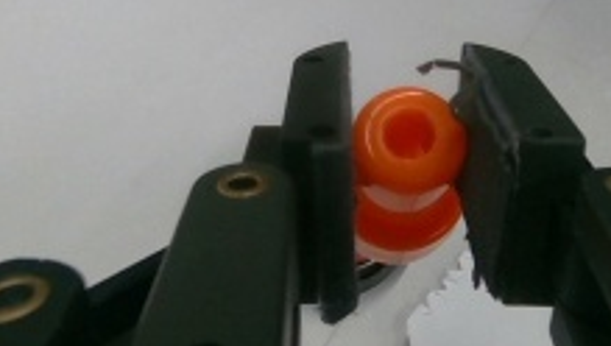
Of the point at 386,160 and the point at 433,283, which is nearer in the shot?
the point at 386,160

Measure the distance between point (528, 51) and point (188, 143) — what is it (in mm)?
175

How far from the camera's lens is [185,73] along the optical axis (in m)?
0.27

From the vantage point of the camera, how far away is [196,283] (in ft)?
0.20

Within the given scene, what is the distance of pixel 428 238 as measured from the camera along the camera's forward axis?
11.1cm

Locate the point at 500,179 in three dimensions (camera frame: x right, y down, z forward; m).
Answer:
(0.028, 0.001, 0.086)

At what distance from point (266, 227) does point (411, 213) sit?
46 millimetres

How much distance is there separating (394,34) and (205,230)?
9.72 inches

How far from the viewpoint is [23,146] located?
24.6 centimetres

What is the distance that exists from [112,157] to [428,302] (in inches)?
5.25

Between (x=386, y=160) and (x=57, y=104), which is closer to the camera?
(x=386, y=160)

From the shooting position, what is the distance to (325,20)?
30.1 cm

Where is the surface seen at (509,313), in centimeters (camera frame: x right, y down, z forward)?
(7.3, 5.1, 21.3)

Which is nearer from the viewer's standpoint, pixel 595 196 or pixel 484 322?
pixel 595 196

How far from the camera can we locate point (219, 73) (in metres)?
0.28

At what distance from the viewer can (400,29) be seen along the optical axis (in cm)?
30.1

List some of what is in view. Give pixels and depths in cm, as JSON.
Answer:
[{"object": "small orange stamp", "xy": [408, 171], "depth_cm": 10.2}]

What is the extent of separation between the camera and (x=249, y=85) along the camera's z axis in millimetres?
272
